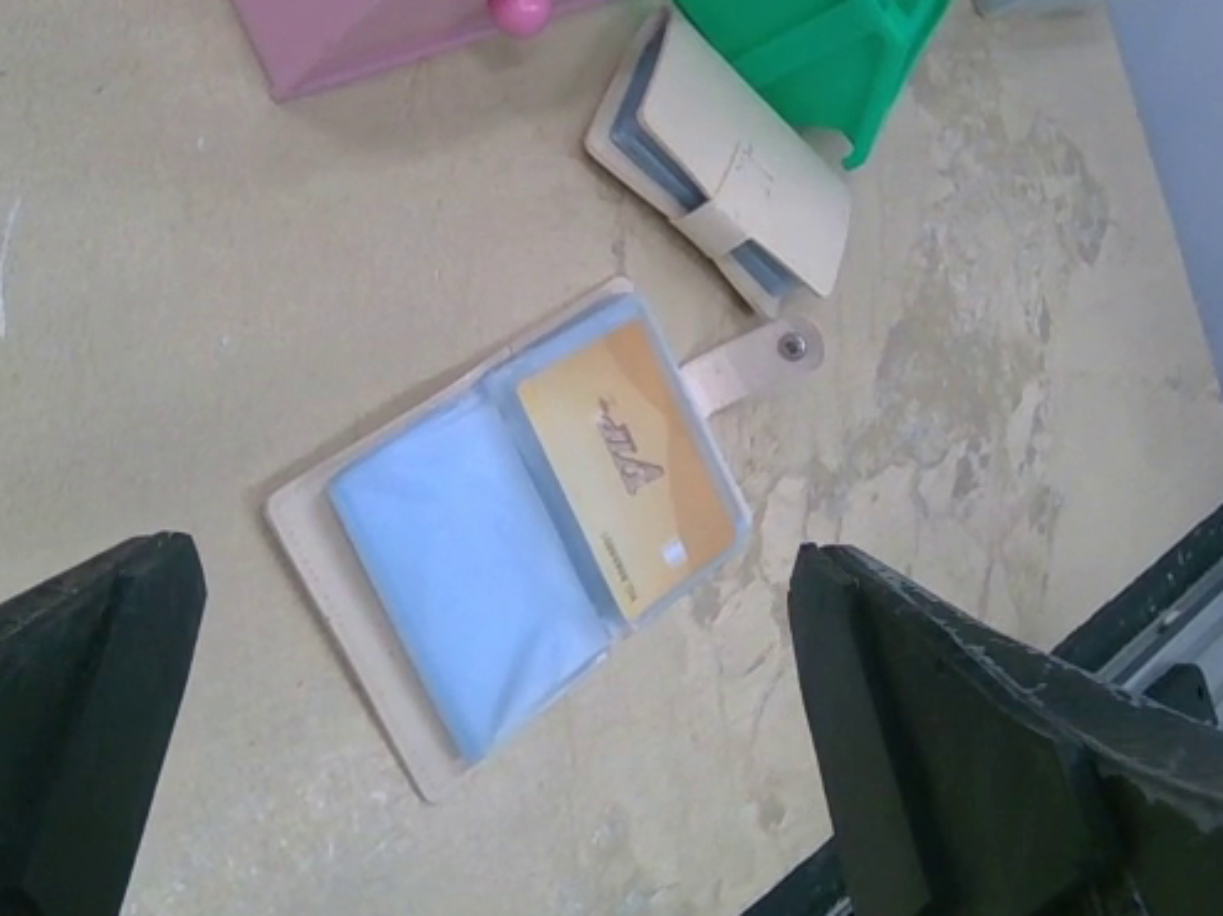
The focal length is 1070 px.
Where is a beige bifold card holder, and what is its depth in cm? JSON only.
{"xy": [498, 533], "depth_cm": 32.4}
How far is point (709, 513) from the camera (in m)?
0.368
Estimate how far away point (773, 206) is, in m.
0.390
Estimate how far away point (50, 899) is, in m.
0.103
